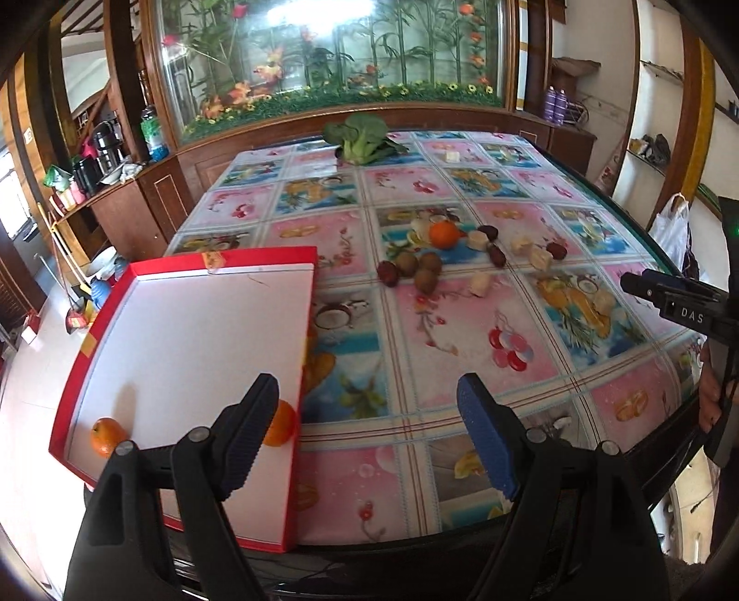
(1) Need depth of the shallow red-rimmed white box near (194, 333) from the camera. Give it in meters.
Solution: 0.233 meters
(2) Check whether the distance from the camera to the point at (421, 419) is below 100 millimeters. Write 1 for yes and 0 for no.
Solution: 0
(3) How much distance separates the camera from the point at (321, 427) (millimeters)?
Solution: 183 millimeters
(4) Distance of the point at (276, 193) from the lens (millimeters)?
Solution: 436 millimeters
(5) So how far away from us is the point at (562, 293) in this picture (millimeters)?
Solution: 251 millimeters
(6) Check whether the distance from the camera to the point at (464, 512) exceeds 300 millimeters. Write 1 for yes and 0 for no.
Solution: 0
